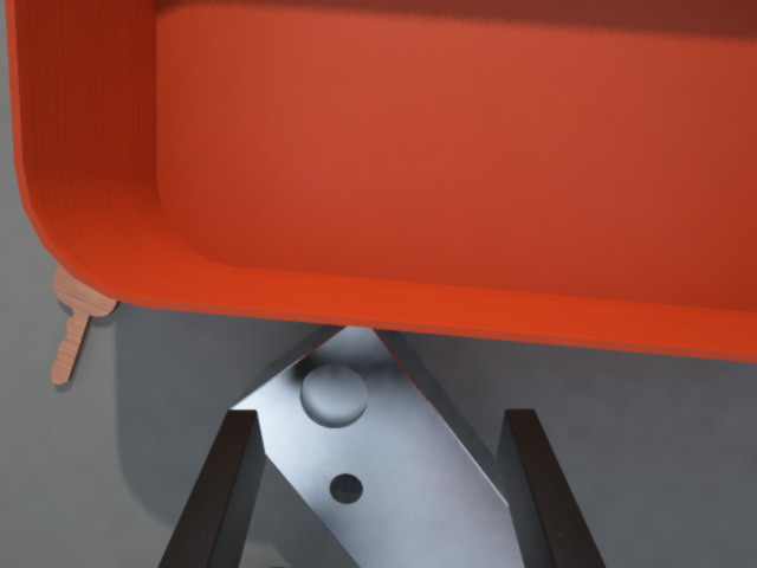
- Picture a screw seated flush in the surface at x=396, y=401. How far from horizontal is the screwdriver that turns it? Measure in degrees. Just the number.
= 90
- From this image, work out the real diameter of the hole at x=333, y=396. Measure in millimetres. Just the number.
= 21
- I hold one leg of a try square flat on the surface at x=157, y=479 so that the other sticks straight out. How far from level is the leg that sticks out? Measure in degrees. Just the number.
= 90
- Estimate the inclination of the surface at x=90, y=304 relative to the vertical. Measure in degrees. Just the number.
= 90
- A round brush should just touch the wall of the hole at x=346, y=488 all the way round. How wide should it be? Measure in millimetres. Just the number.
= 11
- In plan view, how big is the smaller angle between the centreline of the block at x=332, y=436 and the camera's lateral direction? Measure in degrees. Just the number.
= 53
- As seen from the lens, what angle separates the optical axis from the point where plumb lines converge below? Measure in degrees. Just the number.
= 10
